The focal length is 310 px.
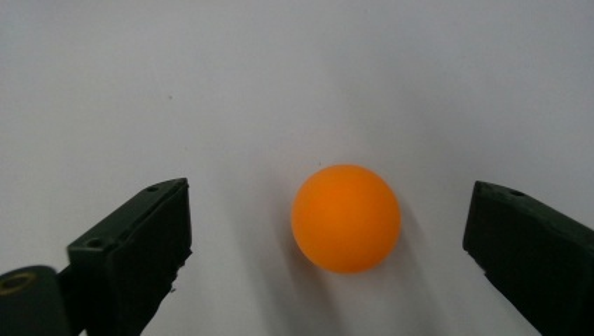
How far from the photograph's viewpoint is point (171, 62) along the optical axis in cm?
16.5

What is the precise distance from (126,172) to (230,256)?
6.6cm

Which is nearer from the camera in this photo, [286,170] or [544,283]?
[544,283]

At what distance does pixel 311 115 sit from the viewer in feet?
0.503

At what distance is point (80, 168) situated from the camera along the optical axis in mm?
148

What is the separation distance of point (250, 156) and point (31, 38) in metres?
0.148

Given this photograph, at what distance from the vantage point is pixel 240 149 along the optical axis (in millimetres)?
148

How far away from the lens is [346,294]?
12.8 centimetres

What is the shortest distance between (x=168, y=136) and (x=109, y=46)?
0.069 m

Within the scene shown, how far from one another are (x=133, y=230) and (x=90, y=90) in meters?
0.135

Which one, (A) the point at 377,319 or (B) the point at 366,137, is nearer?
(A) the point at 377,319

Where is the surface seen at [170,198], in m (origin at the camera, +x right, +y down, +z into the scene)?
(-0.032, 0.008, 0.077)

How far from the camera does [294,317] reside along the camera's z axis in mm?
126

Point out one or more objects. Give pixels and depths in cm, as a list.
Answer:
- small orange ball (346, 219): 10.2 cm

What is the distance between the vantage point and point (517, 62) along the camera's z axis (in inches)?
6.29

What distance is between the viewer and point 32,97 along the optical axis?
0.528 ft

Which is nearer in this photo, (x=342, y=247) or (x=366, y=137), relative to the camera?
(x=342, y=247)

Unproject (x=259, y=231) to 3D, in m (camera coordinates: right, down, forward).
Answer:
(-0.016, 0.029, 0.136)
